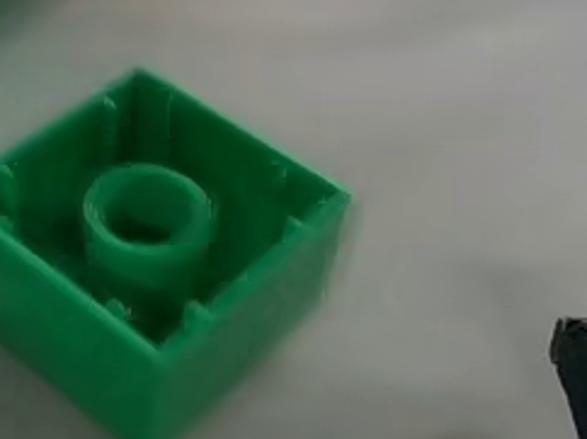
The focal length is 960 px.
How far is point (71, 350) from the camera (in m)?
0.101
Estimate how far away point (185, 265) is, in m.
0.106
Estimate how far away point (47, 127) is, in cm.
10.8
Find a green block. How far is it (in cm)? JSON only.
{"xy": [139, 251], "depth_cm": 10.3}
